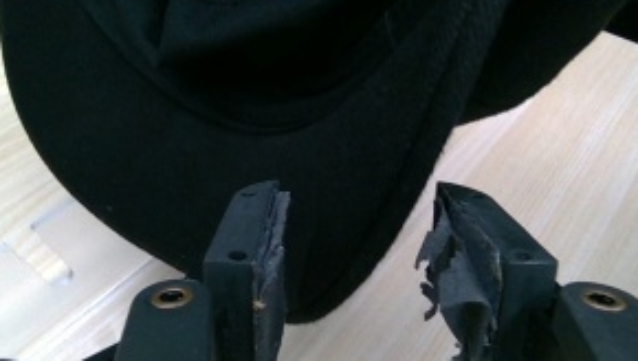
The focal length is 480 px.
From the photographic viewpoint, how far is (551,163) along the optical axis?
32.1cm

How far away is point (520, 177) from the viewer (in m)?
0.312

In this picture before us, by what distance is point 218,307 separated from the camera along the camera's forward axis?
2.97 inches

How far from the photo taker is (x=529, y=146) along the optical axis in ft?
1.089

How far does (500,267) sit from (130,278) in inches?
8.79

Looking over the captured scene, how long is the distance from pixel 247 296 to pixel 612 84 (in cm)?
40.5

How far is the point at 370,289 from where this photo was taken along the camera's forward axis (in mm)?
255

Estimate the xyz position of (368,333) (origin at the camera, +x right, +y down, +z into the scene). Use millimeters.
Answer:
(25, 77, 239)

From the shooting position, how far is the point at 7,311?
0.238m

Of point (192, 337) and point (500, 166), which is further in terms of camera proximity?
point (500, 166)

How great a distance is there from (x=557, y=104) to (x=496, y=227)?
1.054 ft

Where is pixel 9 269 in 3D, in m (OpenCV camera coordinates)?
(-0.167, 0.048, 0.254)

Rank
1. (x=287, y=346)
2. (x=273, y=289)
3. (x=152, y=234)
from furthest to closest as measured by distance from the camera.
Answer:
(x=287, y=346) → (x=152, y=234) → (x=273, y=289)

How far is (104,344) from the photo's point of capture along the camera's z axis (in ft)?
0.749

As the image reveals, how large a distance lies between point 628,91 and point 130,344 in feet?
1.396

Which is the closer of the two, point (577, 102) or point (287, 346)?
point (287, 346)

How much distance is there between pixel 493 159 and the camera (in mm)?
322

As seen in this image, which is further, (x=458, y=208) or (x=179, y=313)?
(x=458, y=208)

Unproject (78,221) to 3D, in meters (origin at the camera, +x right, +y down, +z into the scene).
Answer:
(-0.141, 0.024, 0.278)

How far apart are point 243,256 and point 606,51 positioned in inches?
17.44

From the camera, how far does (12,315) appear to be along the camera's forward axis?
23.6 centimetres

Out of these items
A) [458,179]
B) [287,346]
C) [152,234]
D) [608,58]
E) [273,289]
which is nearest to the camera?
[273,289]
